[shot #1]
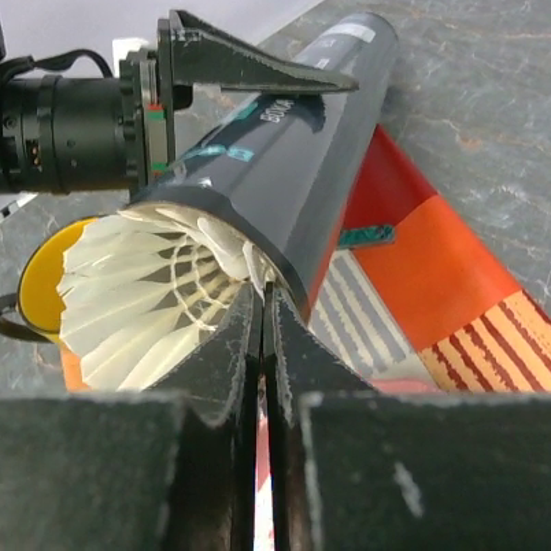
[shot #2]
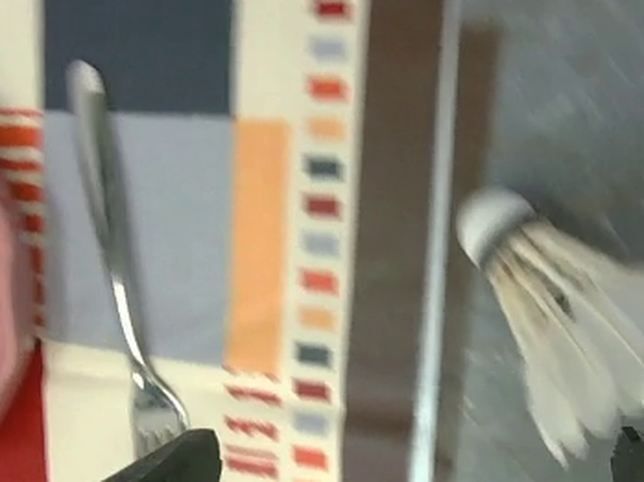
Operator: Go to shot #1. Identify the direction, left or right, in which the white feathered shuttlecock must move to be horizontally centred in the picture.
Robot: right
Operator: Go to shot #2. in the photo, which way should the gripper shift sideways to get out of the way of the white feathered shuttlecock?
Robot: left
